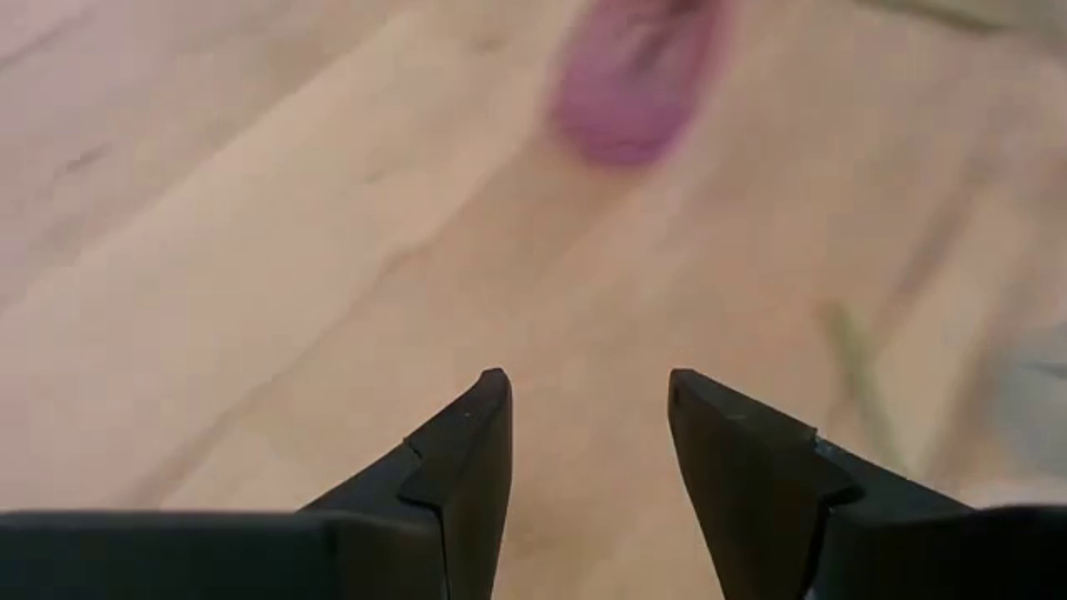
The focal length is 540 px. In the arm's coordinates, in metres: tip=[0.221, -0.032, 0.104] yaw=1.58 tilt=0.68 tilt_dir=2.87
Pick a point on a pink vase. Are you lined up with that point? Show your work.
Pink vase: at (646, 49)
Spot straight below the gripper: (501, 438)
Offset right in the picture ≈ 0.074 m
Offset up in the picture ≈ 0.203 m
Picture right, in the arm's axes = (cos(yaw), sin(yaw)) = (cos(1.58), sin(1.58)) = (-0.009, 1.000)
Picture up, in the arm's axes = (-sin(yaw), cos(yaw)) = (-1.000, -0.009)
Move = offset right * picture right + offset up * picture up = 0.074 * (-0.009, 1.000) + 0.203 * (-1.000, -0.009) = (-0.204, 0.072) m
Goal = tip + move = (0.221, -0.032) + (-0.204, 0.072) = (0.017, 0.040) m
Distance to move = sqrt((-0.204)^2 + 0.072^2) = 0.216 m
Lined up (within 0.02 m)? 0.216 >= 0.02, so no
